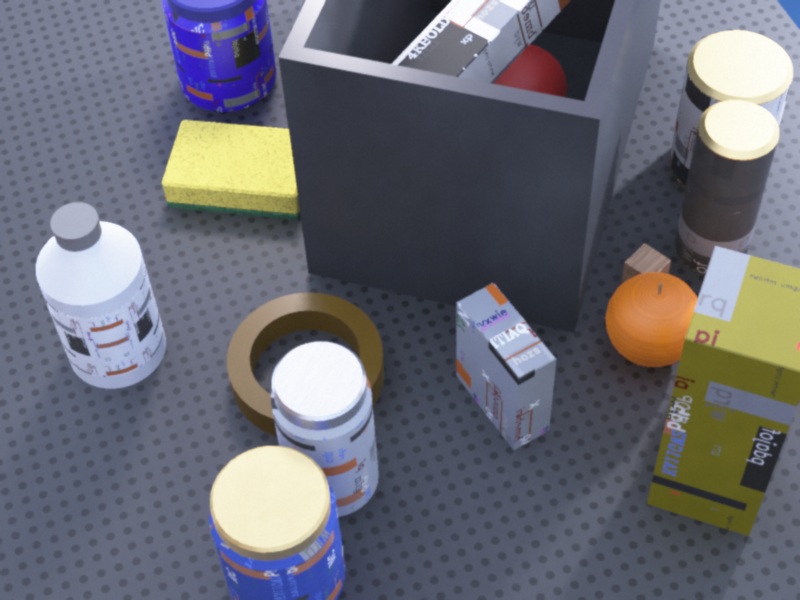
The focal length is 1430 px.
The range from the camera to the jar at 277,527 is 811 millimeters.
Seen from the camera, the can at 725,181 lies at a depth of 952 millimeters.
The actual distance between the box at 504,365 and the bottle at 100,298 is close to 262 millimeters.
